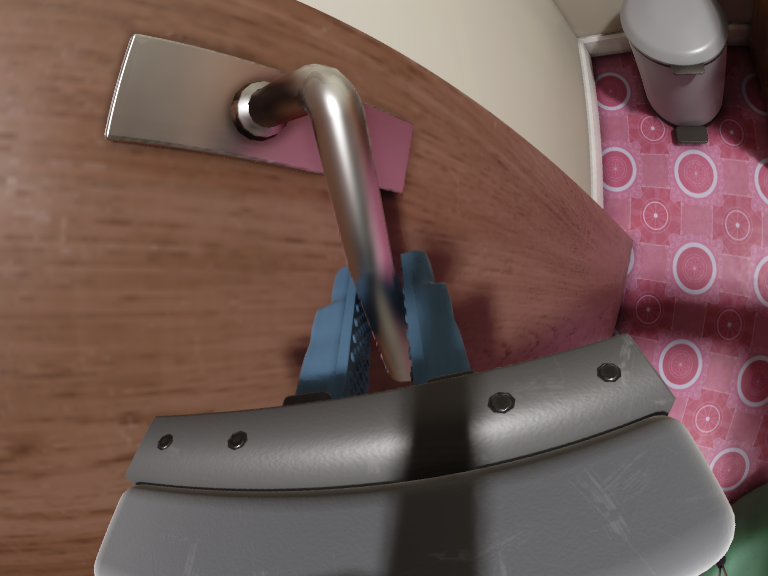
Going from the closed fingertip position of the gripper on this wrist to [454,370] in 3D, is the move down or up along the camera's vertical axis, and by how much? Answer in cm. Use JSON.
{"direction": "down", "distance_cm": 2.4}

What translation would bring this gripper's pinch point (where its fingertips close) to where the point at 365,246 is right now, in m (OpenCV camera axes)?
(-0.006, -0.008, -0.045)

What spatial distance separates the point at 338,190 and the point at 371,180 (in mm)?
10

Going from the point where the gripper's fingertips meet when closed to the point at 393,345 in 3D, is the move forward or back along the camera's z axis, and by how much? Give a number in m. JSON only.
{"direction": "back", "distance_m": 0.020}

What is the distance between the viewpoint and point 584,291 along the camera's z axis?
519 millimetres

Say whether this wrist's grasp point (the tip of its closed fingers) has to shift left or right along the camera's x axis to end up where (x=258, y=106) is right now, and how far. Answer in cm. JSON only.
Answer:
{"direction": "left", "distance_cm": 4.5}

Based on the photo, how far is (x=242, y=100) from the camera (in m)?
0.12

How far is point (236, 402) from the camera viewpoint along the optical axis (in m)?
0.16

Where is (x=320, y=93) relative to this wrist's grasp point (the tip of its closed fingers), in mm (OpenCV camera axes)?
(-18, -50, -64)

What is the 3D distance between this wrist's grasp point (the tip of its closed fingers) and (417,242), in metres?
0.07

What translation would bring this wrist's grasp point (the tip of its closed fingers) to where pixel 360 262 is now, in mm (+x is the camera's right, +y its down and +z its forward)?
(-8, -4, -42)

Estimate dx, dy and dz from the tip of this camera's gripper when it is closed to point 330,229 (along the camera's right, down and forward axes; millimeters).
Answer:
(-27, -25, 21)

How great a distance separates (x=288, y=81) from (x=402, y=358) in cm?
10.6

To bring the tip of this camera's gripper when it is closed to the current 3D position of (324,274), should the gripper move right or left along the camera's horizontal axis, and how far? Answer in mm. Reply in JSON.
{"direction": "left", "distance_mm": 30}

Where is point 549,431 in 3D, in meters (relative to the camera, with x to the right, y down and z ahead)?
(0.026, 0.022, 0.049)

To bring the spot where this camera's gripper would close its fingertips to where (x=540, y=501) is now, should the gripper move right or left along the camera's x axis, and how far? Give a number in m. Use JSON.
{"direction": "right", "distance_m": 0.020}

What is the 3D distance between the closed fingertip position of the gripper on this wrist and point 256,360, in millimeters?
73

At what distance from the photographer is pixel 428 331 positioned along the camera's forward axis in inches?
3.86

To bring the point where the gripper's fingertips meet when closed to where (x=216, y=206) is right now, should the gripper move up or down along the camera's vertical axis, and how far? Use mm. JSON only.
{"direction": "up", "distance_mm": 29}
